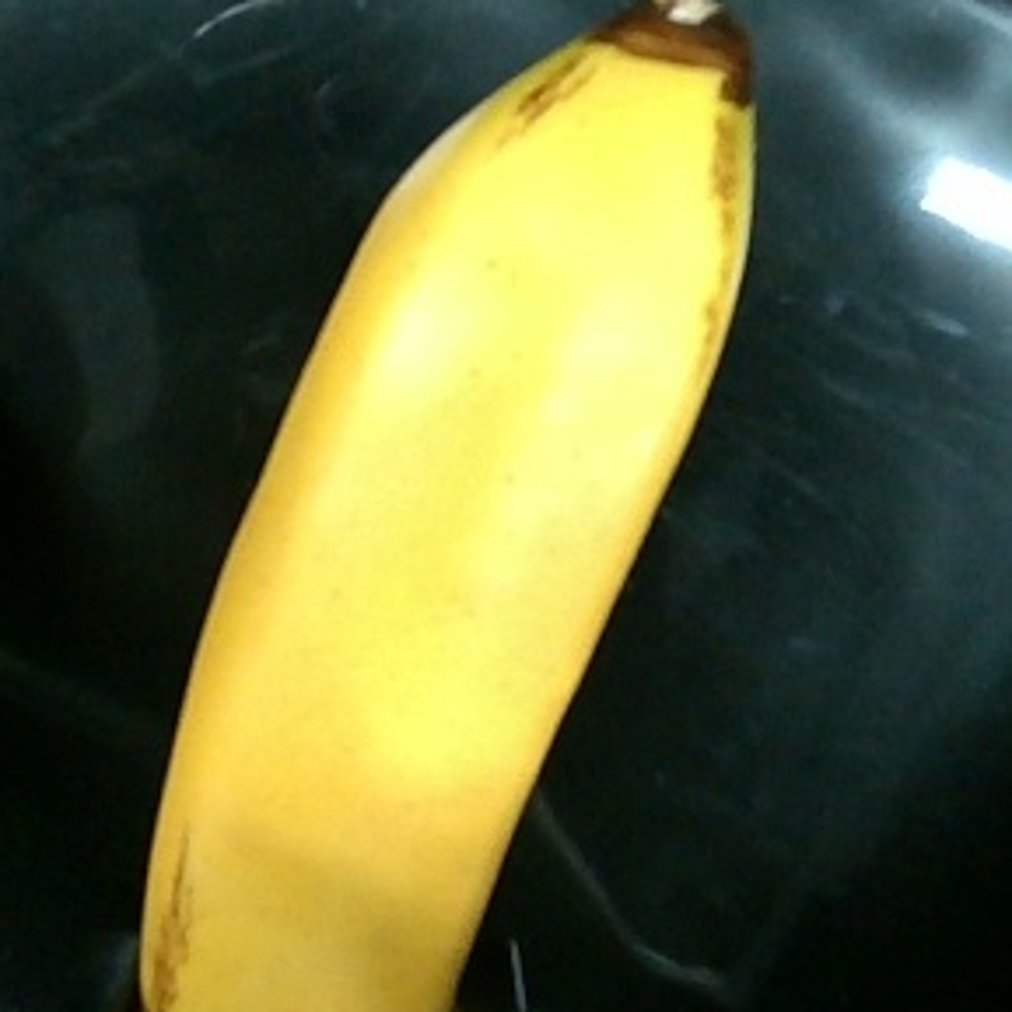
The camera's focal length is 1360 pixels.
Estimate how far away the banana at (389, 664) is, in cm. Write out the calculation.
Actual span ≈ 3.5 cm
Edges: (212, 611), (560, 716)
Span in the image = sqrt((560 - 212)^2 + (716 - 611)^2) = 363 px
Distance from the camera = focal length * actual span / span in the image = 1360 * 3.5 / 363 = 13.1 cm
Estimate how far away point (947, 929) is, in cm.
20.6
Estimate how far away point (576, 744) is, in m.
0.21
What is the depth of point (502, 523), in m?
0.12
